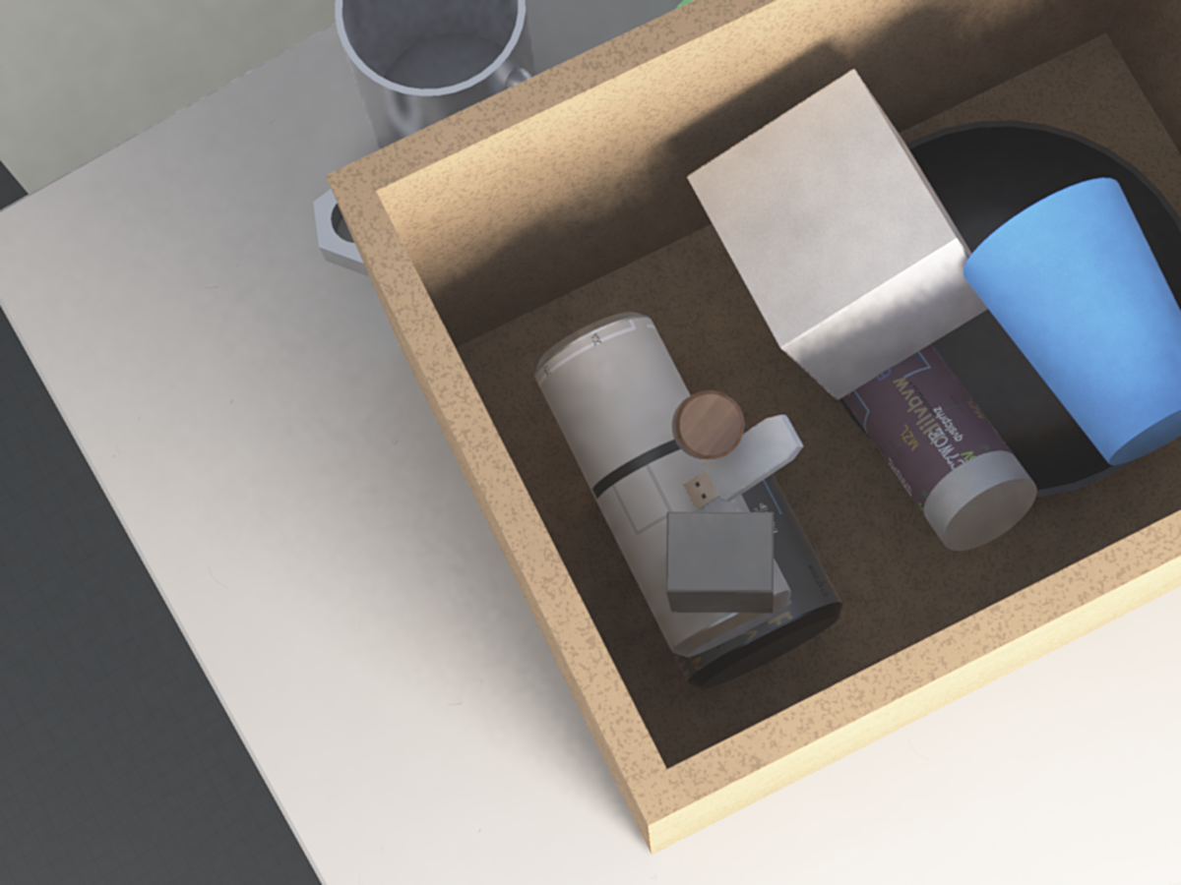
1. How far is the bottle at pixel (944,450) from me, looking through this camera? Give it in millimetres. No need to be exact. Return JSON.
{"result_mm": 836}
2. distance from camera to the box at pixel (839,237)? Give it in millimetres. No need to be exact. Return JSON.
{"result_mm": 803}
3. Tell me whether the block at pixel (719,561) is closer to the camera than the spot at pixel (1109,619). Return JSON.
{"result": true}
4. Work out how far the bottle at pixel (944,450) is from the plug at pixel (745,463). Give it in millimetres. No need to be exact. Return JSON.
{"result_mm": 87}
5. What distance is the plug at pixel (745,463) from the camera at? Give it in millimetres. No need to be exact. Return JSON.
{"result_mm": 804}
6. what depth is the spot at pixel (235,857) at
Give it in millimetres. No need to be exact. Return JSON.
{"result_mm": 1628}
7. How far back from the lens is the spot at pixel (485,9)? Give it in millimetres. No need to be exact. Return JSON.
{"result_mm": 972}
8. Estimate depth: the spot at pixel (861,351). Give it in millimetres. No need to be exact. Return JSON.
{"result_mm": 834}
